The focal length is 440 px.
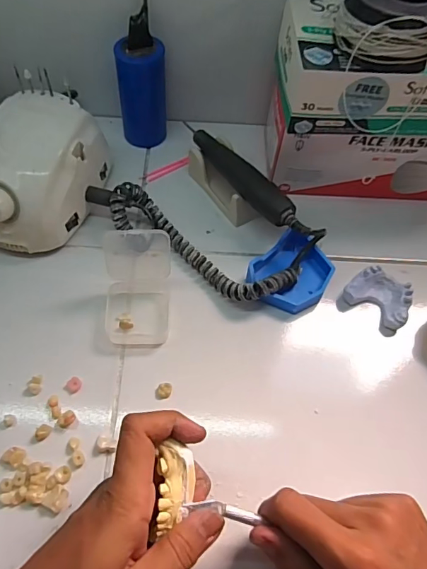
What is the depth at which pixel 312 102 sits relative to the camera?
382 mm

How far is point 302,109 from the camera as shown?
1.271ft

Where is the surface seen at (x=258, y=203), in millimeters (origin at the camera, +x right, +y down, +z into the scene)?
(42, -77, 431)

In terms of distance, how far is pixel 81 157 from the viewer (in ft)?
1.381

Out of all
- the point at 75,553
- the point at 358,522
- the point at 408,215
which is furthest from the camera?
the point at 408,215

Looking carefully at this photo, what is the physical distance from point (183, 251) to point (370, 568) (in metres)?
0.290

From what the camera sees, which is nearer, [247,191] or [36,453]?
[36,453]

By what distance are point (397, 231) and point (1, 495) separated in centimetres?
48.1

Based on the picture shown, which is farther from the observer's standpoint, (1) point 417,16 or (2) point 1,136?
(2) point 1,136

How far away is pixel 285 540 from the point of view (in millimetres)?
263

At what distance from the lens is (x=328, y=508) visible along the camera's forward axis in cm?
27.3

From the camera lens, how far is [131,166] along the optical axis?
495 mm

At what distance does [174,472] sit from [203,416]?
83 mm

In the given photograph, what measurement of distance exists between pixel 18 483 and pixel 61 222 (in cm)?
22.8

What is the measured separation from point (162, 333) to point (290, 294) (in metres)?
0.126

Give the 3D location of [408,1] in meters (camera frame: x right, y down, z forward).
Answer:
(0.141, -0.204, 0.341)

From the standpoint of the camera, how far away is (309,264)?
0.440 metres

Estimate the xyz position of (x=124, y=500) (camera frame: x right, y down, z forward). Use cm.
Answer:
(-5.1, 12.3, 24.3)

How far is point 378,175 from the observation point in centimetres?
45.7

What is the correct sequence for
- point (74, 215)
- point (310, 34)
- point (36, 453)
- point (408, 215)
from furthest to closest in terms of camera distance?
point (408, 215) > point (74, 215) > point (310, 34) > point (36, 453)

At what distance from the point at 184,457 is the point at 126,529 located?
5.6 centimetres

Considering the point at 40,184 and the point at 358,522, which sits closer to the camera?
the point at 358,522

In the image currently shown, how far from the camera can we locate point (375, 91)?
1.227ft
